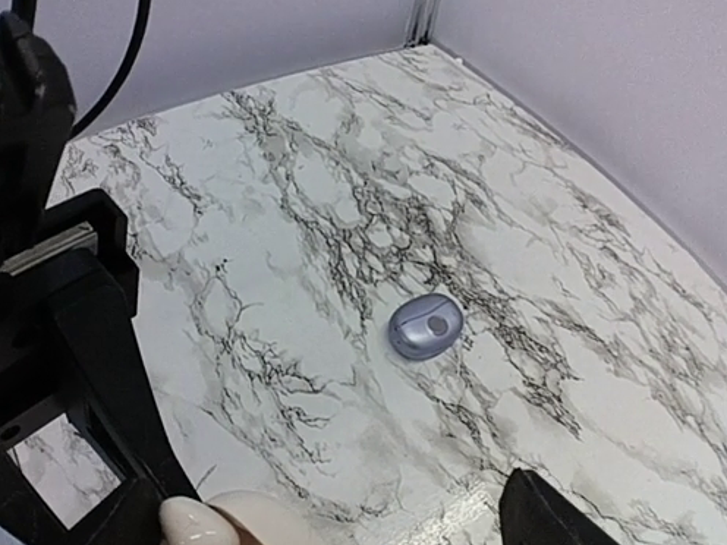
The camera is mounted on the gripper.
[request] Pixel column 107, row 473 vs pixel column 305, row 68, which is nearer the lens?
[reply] Pixel column 107, row 473
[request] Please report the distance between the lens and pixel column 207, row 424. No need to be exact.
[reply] 342 millimetres
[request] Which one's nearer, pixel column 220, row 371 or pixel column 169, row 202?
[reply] Pixel column 220, row 371
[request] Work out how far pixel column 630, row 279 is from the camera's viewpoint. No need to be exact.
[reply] 500 millimetres
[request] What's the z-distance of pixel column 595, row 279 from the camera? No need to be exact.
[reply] 492 millimetres
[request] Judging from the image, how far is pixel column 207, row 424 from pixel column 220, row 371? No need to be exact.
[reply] 44 millimetres
